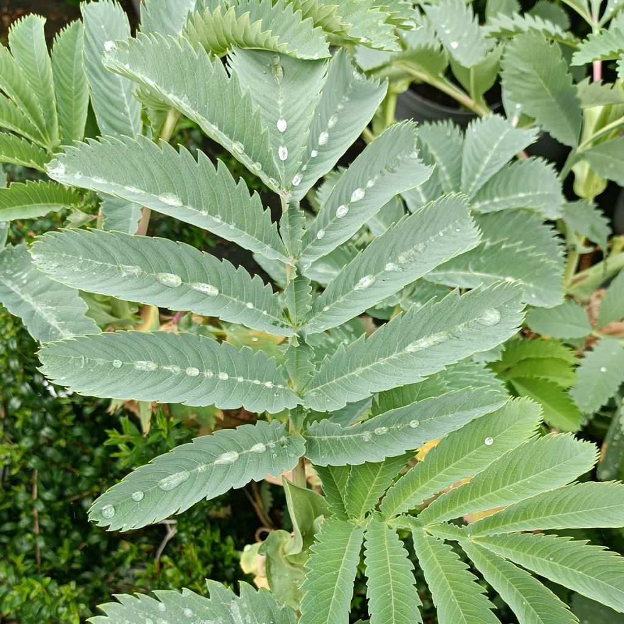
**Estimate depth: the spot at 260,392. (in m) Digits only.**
0.484

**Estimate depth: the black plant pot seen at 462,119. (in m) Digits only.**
0.883

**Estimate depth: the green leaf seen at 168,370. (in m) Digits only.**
0.461

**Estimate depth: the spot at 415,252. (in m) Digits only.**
0.481

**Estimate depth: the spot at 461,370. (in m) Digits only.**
0.561

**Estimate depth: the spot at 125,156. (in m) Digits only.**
0.445

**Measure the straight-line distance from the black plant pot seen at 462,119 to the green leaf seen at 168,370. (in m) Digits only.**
0.527

